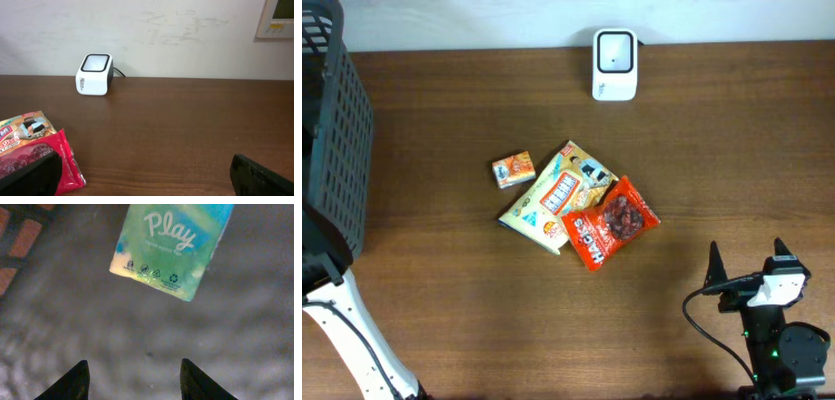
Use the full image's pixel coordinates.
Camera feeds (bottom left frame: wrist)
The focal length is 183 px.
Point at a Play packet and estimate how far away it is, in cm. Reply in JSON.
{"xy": [172, 245], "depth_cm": 9.6}
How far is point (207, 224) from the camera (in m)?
0.09
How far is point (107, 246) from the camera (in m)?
0.13
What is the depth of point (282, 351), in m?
0.13
